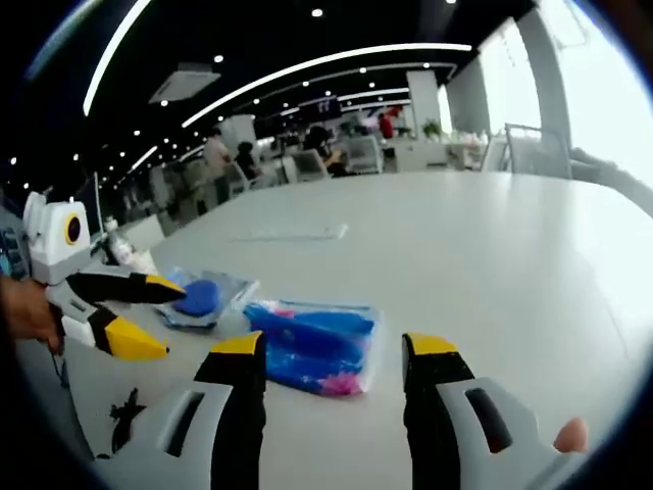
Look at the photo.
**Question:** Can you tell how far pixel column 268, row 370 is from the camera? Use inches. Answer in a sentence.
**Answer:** From where the picture was taken, pixel column 268, row 370 is about 6.7 inches away.

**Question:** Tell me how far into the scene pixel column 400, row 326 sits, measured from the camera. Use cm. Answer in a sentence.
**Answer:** Pixel column 400, row 326 lies at roughly 20.5 centimetres from the camera.

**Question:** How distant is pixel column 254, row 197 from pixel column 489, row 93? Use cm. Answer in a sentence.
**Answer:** Pixel column 489, row 93 and pixel column 254, row 197 sit about 423.3 centimetres from each other.

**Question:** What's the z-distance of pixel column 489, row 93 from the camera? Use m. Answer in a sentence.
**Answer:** In this image, the depth of pixel column 489, row 93 is roughly 2.377 metres.

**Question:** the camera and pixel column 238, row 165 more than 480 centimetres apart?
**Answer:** no

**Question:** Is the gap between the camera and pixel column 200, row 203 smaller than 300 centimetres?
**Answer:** no

